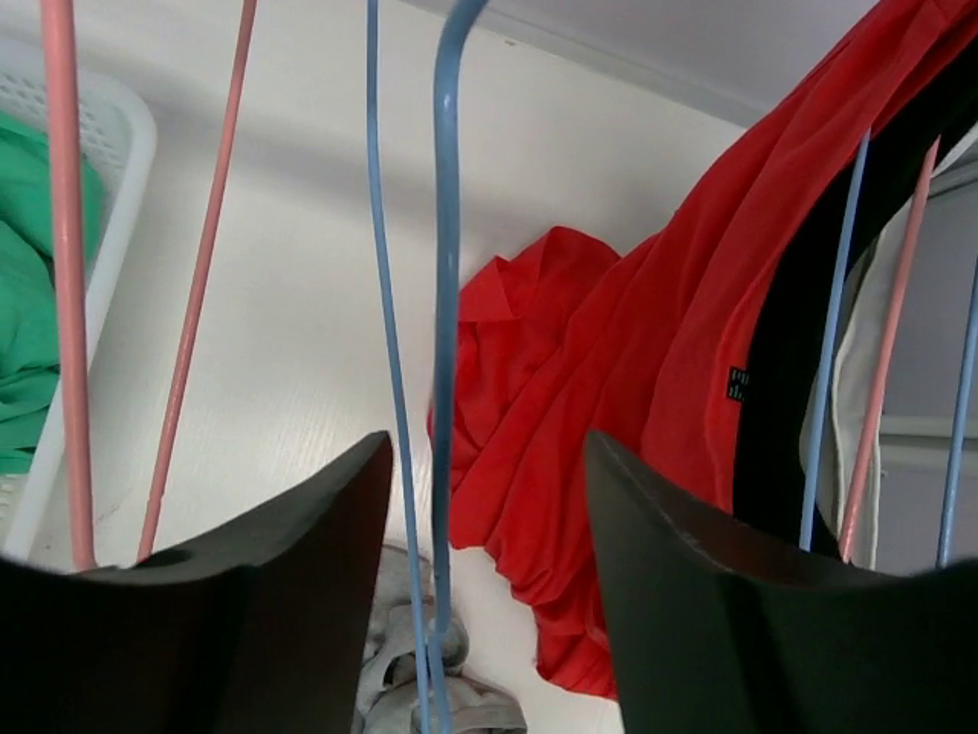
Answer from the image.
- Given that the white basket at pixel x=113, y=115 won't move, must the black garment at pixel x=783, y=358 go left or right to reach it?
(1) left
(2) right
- 1
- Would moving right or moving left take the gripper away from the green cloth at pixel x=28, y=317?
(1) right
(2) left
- 1
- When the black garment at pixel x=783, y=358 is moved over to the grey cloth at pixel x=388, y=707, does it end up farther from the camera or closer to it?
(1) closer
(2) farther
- 2
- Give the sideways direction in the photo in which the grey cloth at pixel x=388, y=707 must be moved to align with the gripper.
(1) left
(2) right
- 2
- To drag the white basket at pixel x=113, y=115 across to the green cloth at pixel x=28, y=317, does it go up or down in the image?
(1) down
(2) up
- 1
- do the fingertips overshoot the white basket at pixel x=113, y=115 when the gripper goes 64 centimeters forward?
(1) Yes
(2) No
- 1
